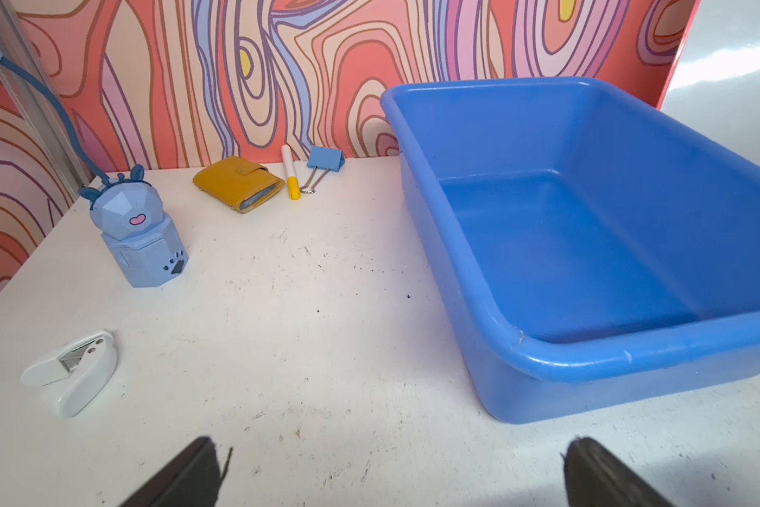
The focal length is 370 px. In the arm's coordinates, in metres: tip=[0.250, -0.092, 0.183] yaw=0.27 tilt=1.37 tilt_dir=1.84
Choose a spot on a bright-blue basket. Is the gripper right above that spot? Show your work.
Bright-blue basket: at (659, 351)
Spot straight below the gripper: below the picture
Error right in the picture ≈ 0.136 m
Error up in the picture ≈ 0.071 m
Picture right, in the arm's axes = (cos(yaw), sin(yaw)) = (cos(0.27), sin(0.27)) = (0.964, 0.267)
Picture up, in the arm's axes = (-sin(yaw), cos(yaw)) = (-0.267, 0.964)
Move = error right · picture right + error up · picture up = 0.136 · (0.964, 0.267) + 0.071 · (-0.267, 0.964) = (0.112, 0.105) m
Goal = tip + move = (0.250, -0.092) + (0.112, 0.105) = (0.362, 0.013) m
Length of the move = √(0.112² + 0.105²) = 0.154 m
Lined up (within 0.02 m)? 0.154 ≥ 0.02, so no
